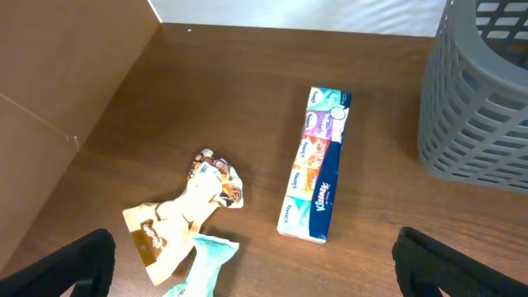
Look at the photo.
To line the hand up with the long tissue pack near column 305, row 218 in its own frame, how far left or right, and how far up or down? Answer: Move 6.0 centimetres right and 19.3 centimetres down.
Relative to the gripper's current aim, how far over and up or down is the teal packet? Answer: Adjust 7.6 centimetres left and 26.2 centimetres down.
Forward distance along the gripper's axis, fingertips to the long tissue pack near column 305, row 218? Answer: 24.0 centimetres or so.
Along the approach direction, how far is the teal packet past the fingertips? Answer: Approximately 24.2 centimetres.
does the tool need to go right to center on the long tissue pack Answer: Yes.
